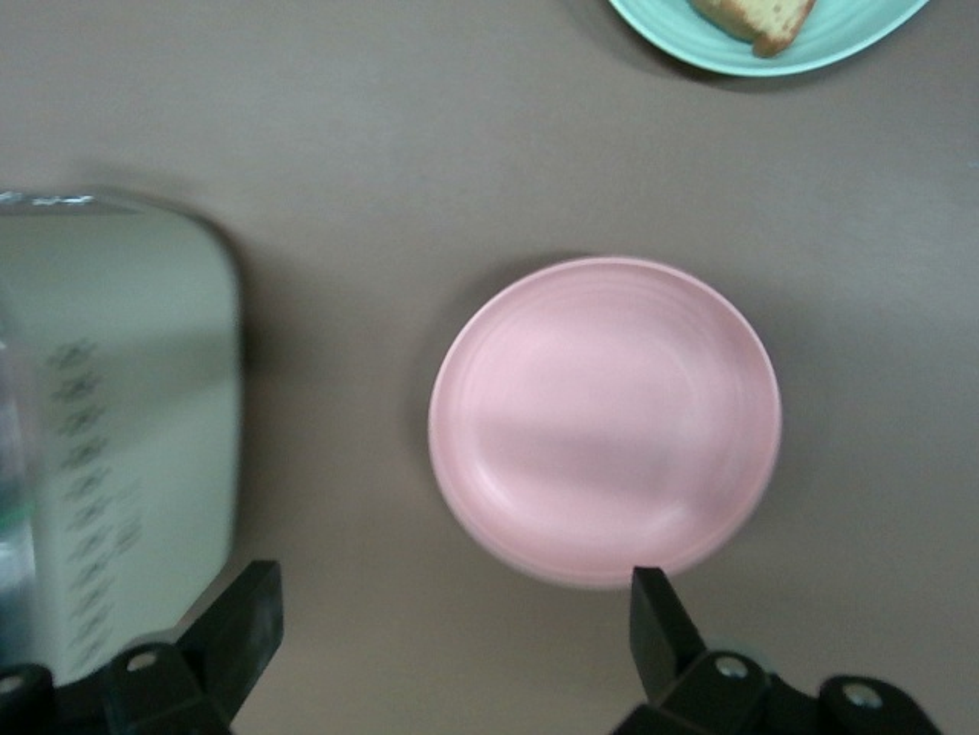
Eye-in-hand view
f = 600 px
1. Is a small rightward camera yaw a good way to centre the toaster?
no
2. With the camera turning rightward, would whatever is at the centre of the current view leave the shot earlier or later than the toaster?
later
